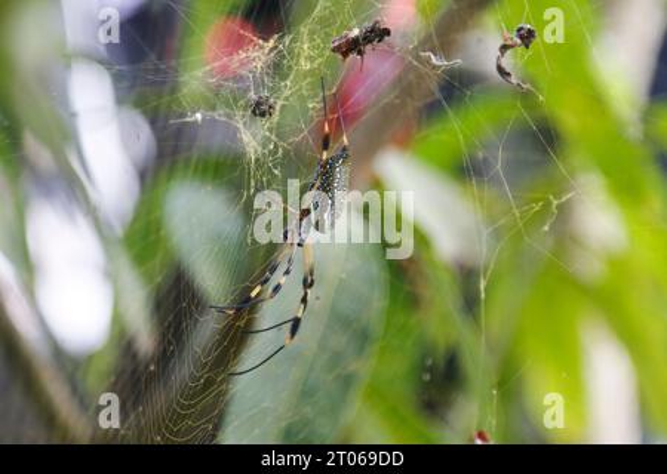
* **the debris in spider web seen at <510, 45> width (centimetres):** 1.0
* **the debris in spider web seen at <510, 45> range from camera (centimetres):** 45.3
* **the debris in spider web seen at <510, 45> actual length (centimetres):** 1.9
